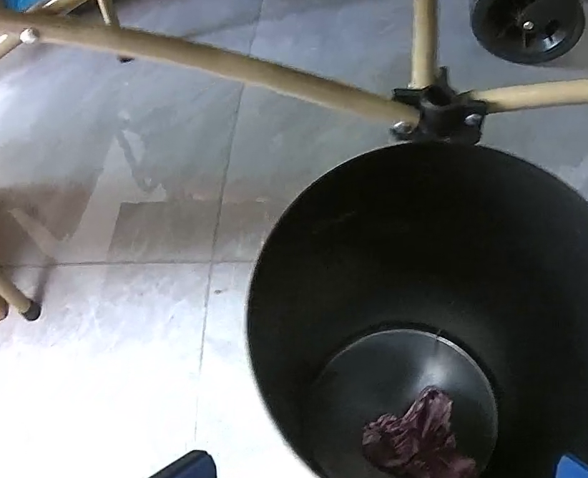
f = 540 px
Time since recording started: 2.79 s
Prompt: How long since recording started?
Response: 2.79 s

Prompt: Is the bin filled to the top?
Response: No, it's nearly empty.

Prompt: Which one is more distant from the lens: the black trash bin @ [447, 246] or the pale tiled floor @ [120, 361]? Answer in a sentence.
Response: Looking at the black trash bin @ [447, 246] and the pale tiled floor @ [120, 361], the one further back is the pale tiled floor.

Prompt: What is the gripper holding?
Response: Nothing visible.

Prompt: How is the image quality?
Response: Slightly soft, with bright glare on the floor.

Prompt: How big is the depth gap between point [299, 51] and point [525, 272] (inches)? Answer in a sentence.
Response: The distance from the camera to point [299, 51] exceeds that to point [525, 272] by 16.0 inches.

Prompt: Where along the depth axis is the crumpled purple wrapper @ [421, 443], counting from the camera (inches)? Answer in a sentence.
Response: The distance between the lens and the crumpled purple wrapper @ [421, 443] is 17.3 inches.

